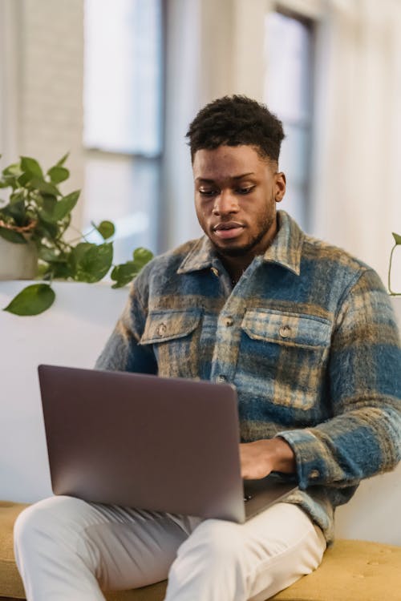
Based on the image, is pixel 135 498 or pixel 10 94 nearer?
pixel 135 498

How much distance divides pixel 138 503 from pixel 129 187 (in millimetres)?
3527

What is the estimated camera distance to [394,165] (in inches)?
243

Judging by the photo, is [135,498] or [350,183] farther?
[350,183]

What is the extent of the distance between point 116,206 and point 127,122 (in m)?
0.42

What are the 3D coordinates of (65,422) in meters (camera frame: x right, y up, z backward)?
(-0.21, -0.19, -1.52)

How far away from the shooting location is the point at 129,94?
4.83 m

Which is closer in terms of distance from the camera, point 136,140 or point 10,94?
point 10,94

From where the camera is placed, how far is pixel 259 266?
179 cm

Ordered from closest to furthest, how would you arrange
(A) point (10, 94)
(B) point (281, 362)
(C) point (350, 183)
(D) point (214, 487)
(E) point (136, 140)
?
(D) point (214, 487) → (B) point (281, 362) → (A) point (10, 94) → (E) point (136, 140) → (C) point (350, 183)

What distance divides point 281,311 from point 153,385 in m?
0.43

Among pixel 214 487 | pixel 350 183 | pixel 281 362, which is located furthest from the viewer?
pixel 350 183

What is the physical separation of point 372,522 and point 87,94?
3.11 m

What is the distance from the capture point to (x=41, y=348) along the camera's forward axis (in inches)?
88.7

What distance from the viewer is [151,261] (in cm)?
198

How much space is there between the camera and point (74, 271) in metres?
2.33

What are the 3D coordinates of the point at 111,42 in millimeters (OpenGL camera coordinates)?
(-427, 1236, -4652)

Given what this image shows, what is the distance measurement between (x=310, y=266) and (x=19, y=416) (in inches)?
33.7

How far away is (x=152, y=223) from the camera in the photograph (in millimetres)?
5090

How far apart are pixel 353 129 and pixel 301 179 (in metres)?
0.45

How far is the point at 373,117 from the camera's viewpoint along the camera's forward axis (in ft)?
20.2

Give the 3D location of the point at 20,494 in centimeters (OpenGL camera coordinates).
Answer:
(-42, -45, -226)

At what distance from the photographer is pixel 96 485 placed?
1.57 m
